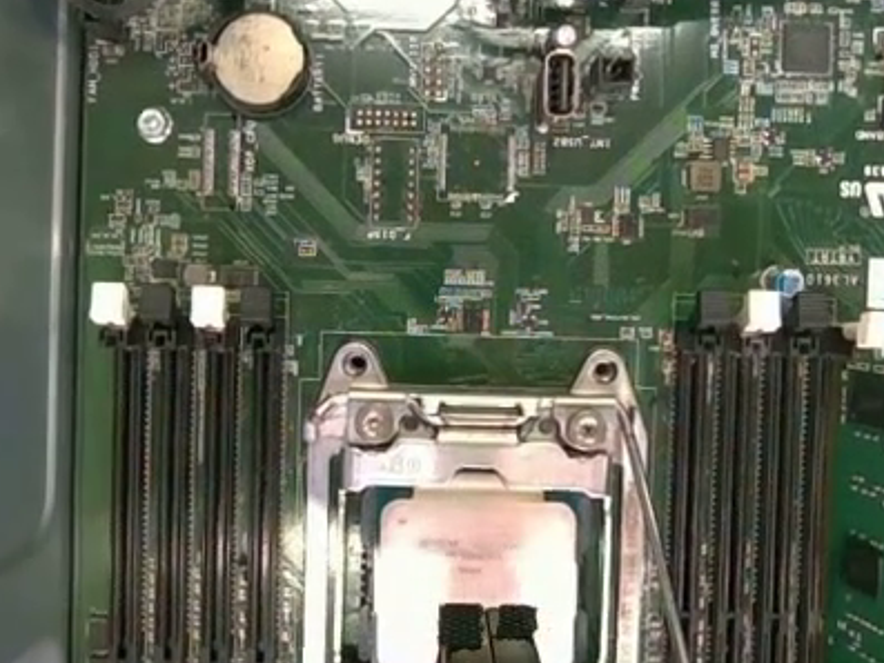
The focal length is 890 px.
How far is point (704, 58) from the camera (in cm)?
19.9
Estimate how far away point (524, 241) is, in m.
0.198
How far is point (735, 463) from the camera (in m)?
0.197
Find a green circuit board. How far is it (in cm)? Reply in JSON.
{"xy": [833, 134], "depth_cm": 19.9}
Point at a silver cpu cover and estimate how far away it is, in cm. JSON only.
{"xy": [497, 497], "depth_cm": 19.1}
